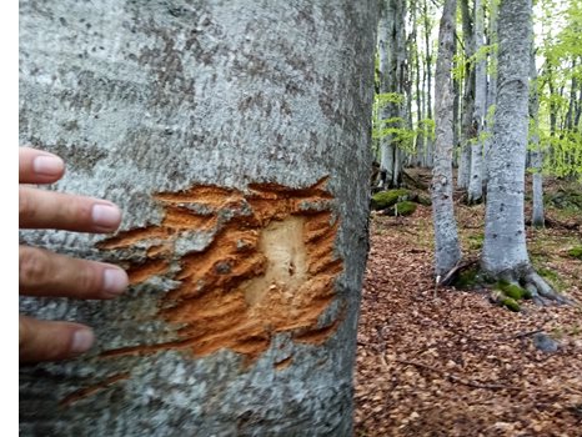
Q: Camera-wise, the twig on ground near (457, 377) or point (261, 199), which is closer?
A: point (261, 199)
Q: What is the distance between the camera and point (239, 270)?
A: approximately 73.6 cm
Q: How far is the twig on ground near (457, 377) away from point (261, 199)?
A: approximately 170.8 cm
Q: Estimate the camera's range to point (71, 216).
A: approximately 64.5 cm
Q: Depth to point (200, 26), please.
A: approximately 71.1 cm
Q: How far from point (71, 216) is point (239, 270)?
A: approximately 21.6 cm
